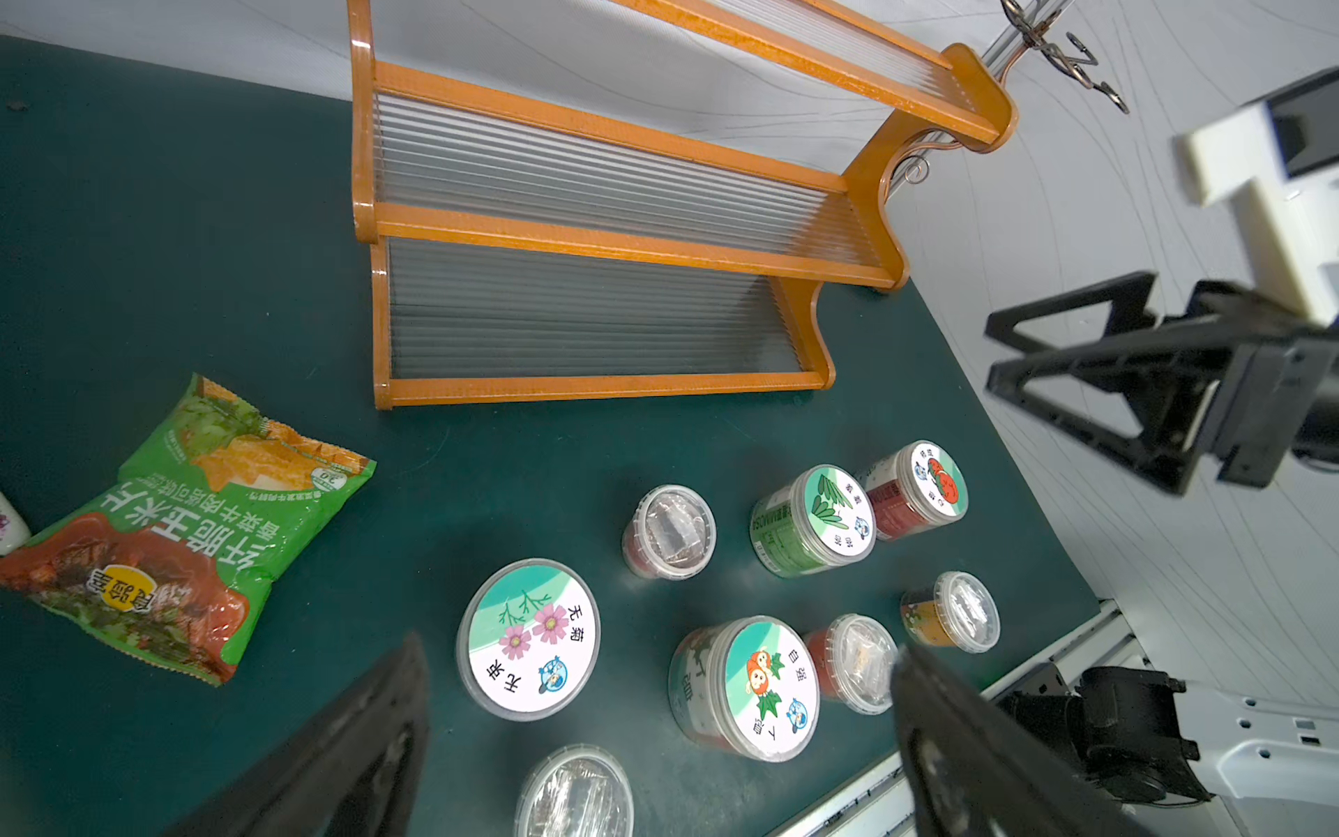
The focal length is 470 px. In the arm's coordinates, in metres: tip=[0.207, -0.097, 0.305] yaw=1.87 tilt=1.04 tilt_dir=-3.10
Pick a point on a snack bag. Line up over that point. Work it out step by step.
Snack bag: at (160, 565)
Where the gripper would land: (512, 685)
Gap right in the picture ≈ -0.193 m
Gap up in the picture ≈ 0.053 m
Picture right, in the arm's axes = (cos(yaw), sin(yaw)) = (cos(1.87), sin(1.87)) = (-0.295, 0.956)
Picture up, in the arm's axes = (-sin(yaw), cos(yaw)) = (-0.956, -0.295)
Move = gap right · picture right + gap up · picture up = -0.193 · (-0.295, 0.956) + 0.053 · (-0.956, -0.295) = (0.006, -0.200) m
Target = tip + move = (0.207, -0.097) + (0.006, -0.200) = (0.213, -0.297) m
Distance to move = √(0.006² + (-0.200)²) = 0.200 m
Lined up to begin with (within 0.02 m)? 0.200 ≥ 0.02, so no
